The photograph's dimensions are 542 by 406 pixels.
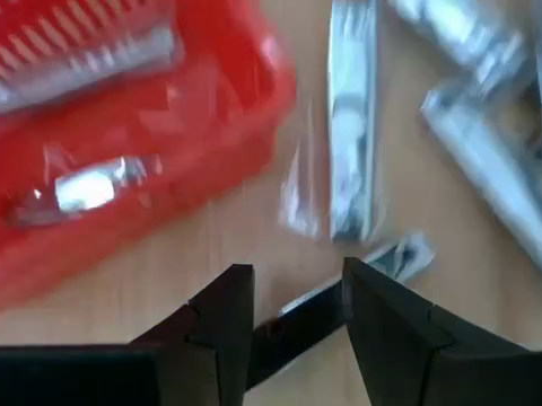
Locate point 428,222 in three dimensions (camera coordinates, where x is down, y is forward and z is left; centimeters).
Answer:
(0.7, 12.9, -5.5)

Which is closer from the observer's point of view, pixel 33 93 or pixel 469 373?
pixel 469 373

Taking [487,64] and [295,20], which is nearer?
[487,64]

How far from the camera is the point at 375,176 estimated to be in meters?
0.134

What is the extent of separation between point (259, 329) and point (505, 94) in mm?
117

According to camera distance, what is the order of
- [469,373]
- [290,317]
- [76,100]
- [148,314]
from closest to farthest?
[469,373], [290,317], [148,314], [76,100]

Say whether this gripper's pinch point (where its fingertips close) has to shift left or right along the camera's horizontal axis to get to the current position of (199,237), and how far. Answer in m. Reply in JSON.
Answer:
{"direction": "left", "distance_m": 0.035}

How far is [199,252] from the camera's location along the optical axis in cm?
14.0

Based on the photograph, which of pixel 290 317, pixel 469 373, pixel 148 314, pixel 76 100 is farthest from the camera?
pixel 76 100

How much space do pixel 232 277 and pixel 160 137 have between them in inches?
3.45

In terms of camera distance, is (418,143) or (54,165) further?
(54,165)

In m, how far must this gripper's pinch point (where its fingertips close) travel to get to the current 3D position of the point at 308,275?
0.023

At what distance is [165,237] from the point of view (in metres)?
0.144

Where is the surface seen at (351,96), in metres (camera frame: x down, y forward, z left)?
(-0.040, 0.137, -0.030)

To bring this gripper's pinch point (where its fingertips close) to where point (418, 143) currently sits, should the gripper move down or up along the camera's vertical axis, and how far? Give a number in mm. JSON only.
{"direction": "up", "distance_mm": 42}

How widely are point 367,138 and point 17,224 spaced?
0.501 feet

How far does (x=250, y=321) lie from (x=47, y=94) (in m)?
0.139

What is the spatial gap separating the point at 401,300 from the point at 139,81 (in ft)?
0.457

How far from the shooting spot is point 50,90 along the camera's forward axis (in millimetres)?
157

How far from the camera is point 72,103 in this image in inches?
6.44

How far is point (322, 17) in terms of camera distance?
150 millimetres

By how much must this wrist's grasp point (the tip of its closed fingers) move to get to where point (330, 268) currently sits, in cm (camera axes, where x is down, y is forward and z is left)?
(0.3, 2.1, -1.3)

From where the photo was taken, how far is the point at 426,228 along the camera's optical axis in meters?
0.129

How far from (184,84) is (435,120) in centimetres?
10.0

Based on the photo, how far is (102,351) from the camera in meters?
0.035

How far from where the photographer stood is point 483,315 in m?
0.121

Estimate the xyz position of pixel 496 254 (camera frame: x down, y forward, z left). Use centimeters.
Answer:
(1.7, 12.3, -7.6)
